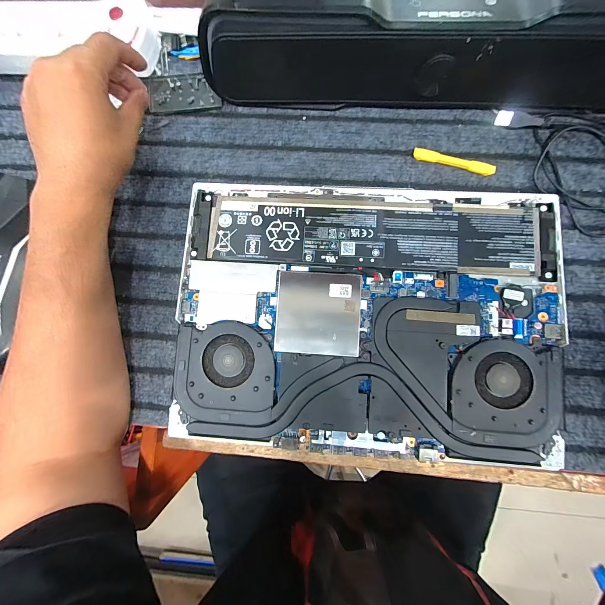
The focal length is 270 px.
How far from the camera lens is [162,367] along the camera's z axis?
0.29 metres

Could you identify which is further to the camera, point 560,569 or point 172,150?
point 560,569

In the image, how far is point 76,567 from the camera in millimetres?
180

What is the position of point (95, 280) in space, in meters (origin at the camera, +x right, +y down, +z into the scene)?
(-0.180, -0.019, 0.239)

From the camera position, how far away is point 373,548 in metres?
0.30

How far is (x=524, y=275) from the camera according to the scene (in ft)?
0.83

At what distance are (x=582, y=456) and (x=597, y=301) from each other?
0.15m

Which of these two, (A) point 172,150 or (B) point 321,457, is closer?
(B) point 321,457

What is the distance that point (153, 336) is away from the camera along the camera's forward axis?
0.29m

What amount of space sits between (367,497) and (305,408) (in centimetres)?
25.3

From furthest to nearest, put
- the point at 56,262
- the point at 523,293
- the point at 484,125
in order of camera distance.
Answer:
1. the point at 484,125
2. the point at 523,293
3. the point at 56,262

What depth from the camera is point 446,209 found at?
0.26 m

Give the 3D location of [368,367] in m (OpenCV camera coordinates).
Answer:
(0.060, 0.059, 0.250)

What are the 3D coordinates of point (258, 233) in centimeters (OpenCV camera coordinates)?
(-4.3, -6.7, 26.7)

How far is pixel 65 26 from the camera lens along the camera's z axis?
0.29 metres

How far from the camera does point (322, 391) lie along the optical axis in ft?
0.82

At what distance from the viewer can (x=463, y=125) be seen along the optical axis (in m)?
0.28

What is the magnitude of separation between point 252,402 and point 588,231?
0.36m

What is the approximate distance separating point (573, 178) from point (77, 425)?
508 mm

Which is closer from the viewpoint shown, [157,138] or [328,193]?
[328,193]

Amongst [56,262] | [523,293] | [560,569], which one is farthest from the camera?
[560,569]

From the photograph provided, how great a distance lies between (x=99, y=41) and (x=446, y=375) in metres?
0.39

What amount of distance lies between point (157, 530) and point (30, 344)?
104.9 cm
